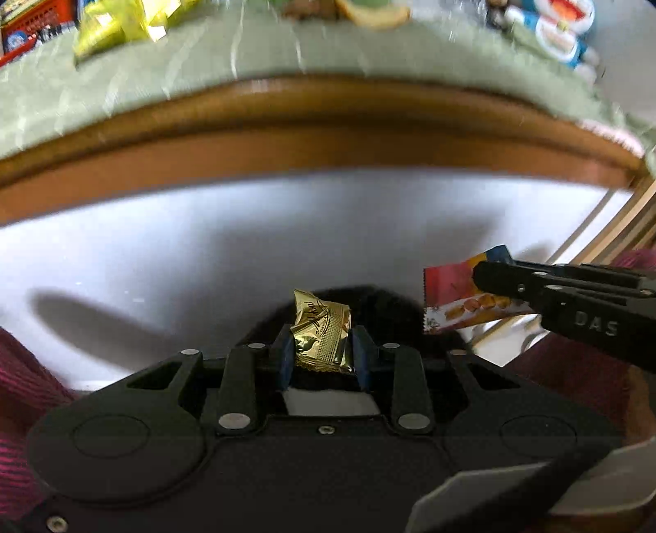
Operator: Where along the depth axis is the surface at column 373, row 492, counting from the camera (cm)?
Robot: Its depth is about 4.0 centimetres.
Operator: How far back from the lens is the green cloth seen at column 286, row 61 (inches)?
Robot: It's roughly 4.5 inches from the lens.
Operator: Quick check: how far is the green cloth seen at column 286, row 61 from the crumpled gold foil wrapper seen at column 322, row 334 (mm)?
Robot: The distance is about 127 millimetres.
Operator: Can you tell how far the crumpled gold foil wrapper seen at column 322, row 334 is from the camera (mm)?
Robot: The camera is 142 millimetres from the crumpled gold foil wrapper seen at column 322, row 334.
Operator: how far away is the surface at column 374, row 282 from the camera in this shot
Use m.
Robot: Estimated at 0.356 metres.
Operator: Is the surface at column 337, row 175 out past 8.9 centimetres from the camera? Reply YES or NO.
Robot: YES.
